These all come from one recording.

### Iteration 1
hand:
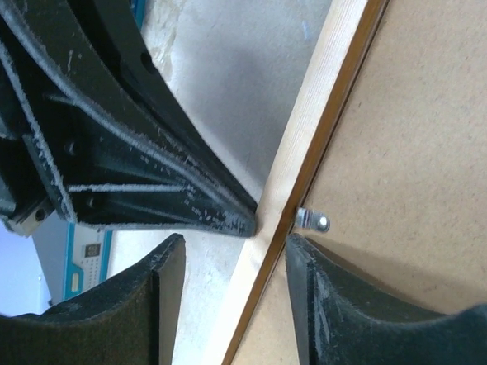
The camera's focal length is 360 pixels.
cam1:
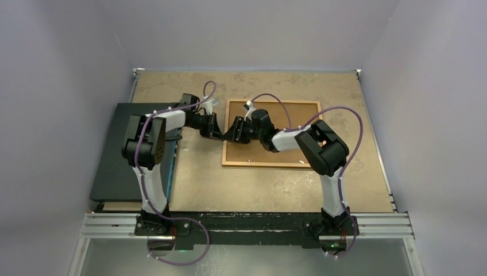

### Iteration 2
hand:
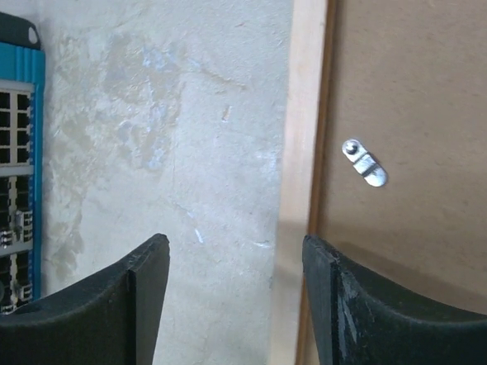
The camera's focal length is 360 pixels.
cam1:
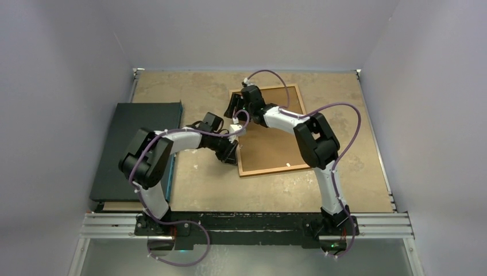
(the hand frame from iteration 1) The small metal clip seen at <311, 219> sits 32 millimetres from the gripper's fingertips.
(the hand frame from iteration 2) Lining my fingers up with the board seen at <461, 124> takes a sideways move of 85 millimetres to the right.
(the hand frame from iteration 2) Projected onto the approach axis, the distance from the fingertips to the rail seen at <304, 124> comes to 51 millimetres.
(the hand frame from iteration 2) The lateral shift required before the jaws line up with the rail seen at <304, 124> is 31 millimetres to the right.
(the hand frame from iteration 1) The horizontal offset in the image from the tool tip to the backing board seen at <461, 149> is 66 millimetres to the right.
